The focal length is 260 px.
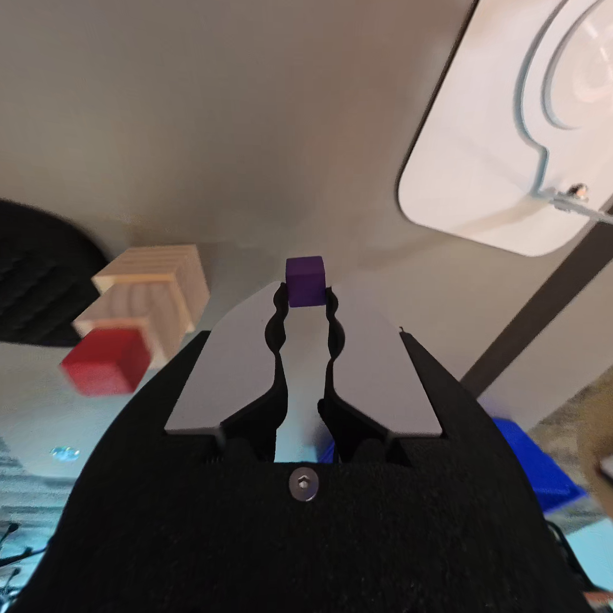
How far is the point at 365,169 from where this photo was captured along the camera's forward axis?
18.4cm

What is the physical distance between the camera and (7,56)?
140 mm

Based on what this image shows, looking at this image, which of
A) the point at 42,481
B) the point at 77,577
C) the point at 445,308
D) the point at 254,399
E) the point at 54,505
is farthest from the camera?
the point at 54,505

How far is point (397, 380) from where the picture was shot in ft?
0.248

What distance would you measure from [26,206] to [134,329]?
0.455 ft

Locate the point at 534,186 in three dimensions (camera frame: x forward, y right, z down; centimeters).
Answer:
(19.5, 17.3, -9.1)

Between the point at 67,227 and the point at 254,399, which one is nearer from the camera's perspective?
the point at 254,399

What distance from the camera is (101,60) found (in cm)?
14.3

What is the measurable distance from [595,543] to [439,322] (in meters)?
5.325

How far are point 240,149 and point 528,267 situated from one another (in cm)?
27.0

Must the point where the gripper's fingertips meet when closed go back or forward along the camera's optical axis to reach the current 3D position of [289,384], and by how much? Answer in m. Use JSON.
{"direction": "forward", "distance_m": 0.172}

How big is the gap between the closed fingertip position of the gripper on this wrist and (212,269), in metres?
0.114

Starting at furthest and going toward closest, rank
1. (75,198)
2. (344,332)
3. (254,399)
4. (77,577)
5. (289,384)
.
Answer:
(289,384) → (75,198) → (344,332) → (254,399) → (77,577)

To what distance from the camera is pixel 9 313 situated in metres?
0.209

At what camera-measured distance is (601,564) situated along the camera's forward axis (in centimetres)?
307.2

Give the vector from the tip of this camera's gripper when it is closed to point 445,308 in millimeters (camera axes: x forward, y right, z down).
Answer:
(119, 141, 12)

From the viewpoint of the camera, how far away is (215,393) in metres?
0.071

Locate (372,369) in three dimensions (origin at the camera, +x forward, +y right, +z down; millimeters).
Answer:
(79, 20, 19)

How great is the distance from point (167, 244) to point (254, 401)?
7.24 inches

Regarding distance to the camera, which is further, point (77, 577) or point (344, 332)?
point (344, 332)

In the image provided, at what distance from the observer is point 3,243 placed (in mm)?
177

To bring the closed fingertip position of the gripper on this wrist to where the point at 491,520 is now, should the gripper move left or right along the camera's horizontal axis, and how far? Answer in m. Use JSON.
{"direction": "right", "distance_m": 0.034}

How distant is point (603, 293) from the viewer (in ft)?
0.867

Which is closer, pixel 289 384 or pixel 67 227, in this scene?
pixel 67 227

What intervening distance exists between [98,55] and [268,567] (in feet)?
0.764

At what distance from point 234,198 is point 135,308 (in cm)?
10.1

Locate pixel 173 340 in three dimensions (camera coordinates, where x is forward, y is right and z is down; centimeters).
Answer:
(16.6, -8.6, 2.2)
